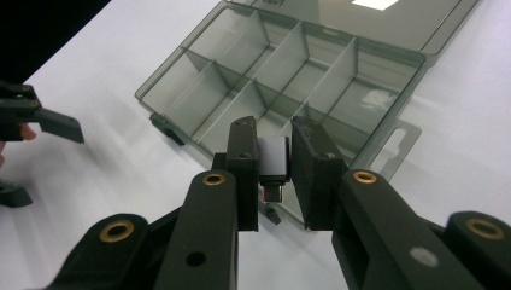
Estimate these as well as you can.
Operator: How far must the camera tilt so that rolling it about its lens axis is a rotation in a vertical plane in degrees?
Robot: 57
